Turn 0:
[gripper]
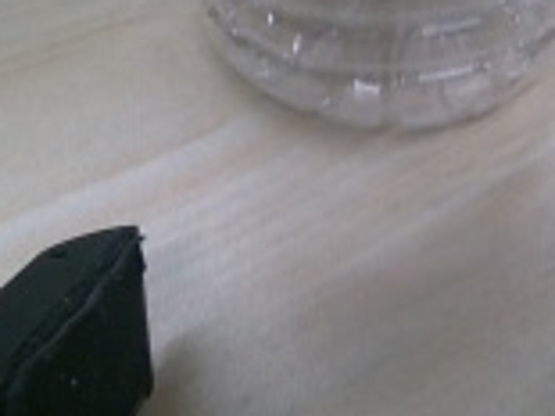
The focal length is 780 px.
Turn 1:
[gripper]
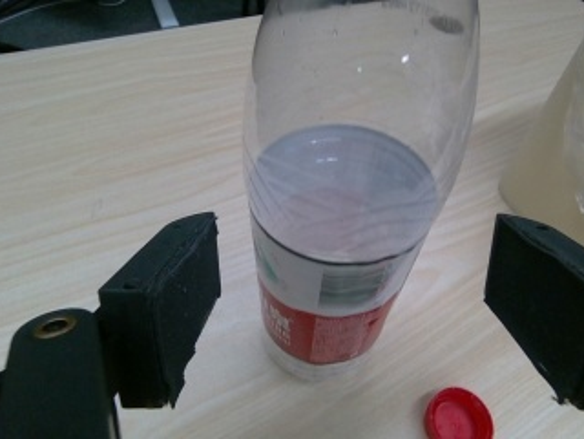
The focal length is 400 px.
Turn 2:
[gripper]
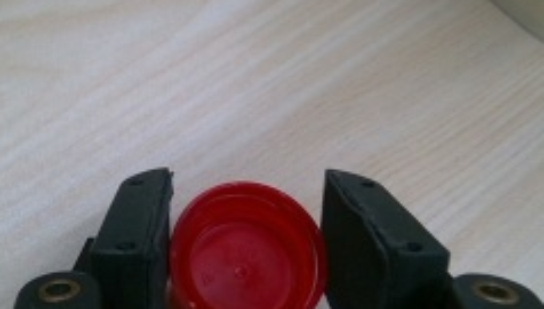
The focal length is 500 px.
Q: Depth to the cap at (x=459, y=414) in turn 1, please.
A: about 20.3 cm
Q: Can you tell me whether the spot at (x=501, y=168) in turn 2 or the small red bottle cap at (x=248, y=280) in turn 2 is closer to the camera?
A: the small red bottle cap at (x=248, y=280) in turn 2
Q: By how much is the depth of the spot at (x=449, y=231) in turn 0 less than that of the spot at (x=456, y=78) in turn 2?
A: 5.5 cm
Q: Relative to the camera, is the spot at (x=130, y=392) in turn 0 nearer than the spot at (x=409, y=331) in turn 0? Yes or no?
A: yes
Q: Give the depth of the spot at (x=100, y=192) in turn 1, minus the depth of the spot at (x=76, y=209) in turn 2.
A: 17.5 cm
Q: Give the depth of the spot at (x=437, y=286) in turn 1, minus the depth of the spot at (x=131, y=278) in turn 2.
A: 18.2 cm
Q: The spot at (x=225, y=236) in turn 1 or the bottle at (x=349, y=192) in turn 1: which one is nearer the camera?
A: the bottle at (x=349, y=192) in turn 1
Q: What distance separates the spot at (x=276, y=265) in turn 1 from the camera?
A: about 13.1 cm
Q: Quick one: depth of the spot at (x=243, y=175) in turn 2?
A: about 13.2 cm
